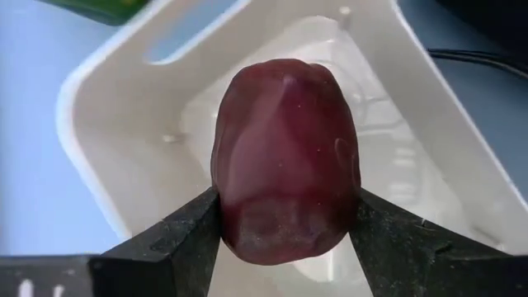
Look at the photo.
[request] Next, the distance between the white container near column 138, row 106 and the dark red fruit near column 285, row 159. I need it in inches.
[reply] 3.9 in
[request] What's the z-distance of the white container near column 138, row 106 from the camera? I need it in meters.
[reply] 0.140 m
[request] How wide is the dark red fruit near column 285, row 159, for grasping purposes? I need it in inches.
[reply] 2.1 in
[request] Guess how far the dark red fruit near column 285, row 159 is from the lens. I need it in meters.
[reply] 0.081 m
